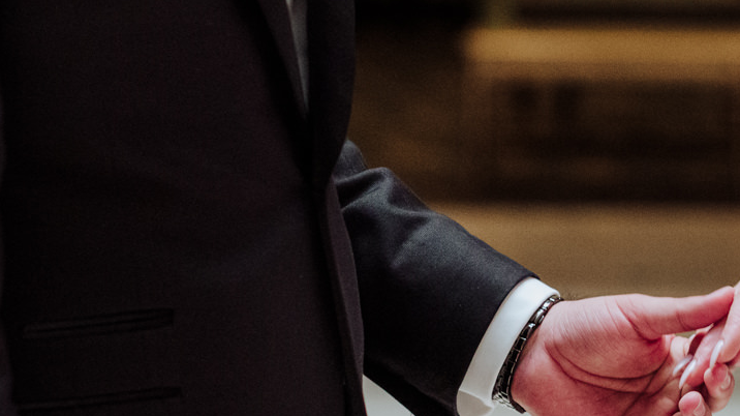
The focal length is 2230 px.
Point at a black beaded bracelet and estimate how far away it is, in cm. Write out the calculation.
Location: (518, 354)
Opposite edges: (498, 404), (552, 292)
Span in the image = √((552 − 498)² + (404 − 292)²) = 124 px
True span ≈ 7.3 cm
Distance = focal length × true span ÷ span in the image = 2230 × 7.3 ÷ 124 = 131.3 cm
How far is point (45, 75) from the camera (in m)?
0.991
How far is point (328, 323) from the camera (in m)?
1.131
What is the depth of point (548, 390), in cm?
133.6
